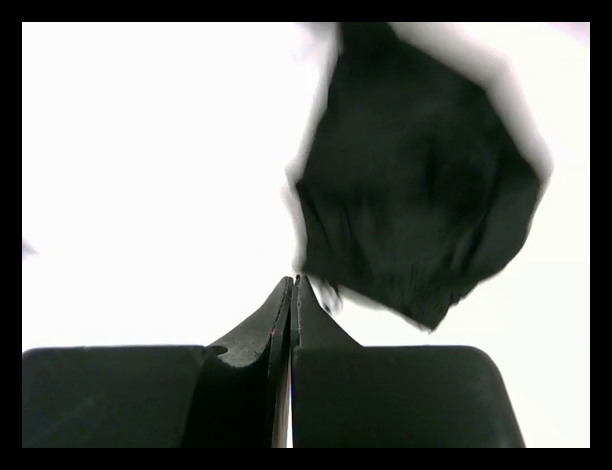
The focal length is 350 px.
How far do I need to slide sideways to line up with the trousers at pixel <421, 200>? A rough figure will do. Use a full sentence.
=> The sideways correction needed to align the end effector with the trousers at pixel <421, 200> is 144 mm to the right.
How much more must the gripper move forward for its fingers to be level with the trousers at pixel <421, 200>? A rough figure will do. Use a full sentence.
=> Measured along the approach axis, the fingertips are short of the trousers at pixel <421, 200> by 224 mm.
